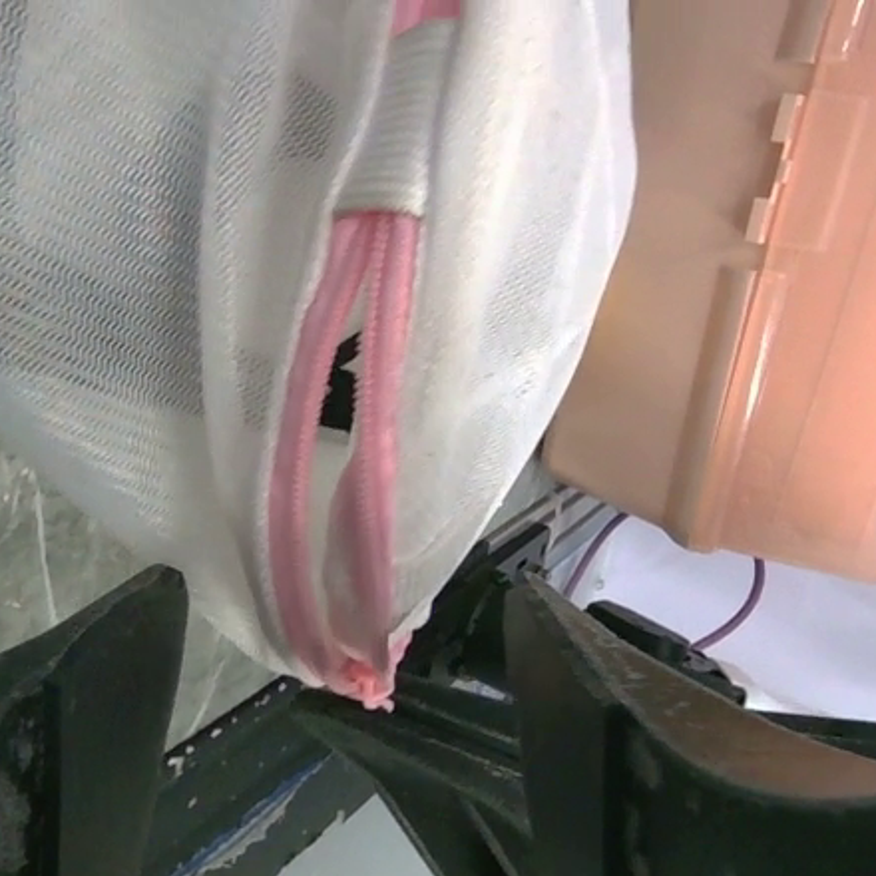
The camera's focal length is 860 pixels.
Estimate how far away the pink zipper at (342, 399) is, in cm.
14.7
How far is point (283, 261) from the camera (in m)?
0.133
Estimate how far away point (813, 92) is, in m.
0.386
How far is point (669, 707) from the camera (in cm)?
8.6
